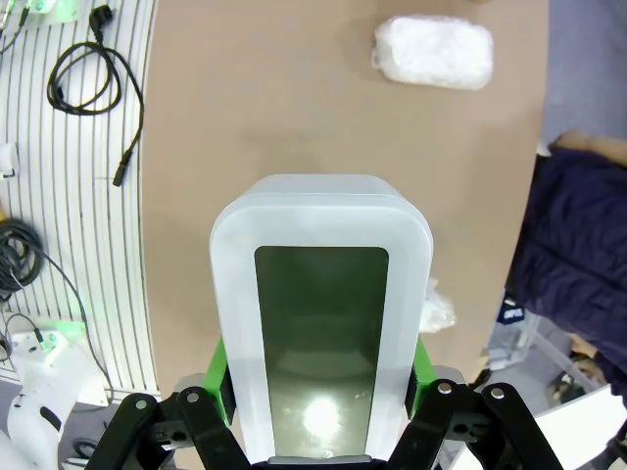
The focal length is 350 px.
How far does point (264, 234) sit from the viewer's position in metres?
0.093

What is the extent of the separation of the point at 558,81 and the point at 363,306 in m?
2.050

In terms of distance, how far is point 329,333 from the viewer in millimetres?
104

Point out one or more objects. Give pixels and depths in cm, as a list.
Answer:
- ribbed strip (58, 245): 56.6 cm

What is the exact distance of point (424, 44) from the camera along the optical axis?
370mm

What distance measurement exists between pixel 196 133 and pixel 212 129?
21 mm

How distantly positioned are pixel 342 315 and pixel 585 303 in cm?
61.2

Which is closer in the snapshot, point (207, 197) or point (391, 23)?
point (391, 23)

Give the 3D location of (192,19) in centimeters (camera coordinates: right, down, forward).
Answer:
(-15.5, -28.5, 37.3)

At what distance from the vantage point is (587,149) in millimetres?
529

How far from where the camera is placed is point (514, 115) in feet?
1.562

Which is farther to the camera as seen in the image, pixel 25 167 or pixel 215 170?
pixel 25 167

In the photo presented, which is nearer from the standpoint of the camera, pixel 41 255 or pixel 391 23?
pixel 391 23

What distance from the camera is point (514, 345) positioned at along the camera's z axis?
1.864 meters

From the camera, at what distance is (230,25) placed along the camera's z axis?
0.385 m

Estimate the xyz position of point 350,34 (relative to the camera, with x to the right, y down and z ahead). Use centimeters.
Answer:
(4.6, -27.1, 40.9)

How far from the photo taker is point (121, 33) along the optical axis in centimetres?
46.2

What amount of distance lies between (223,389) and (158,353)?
491 mm
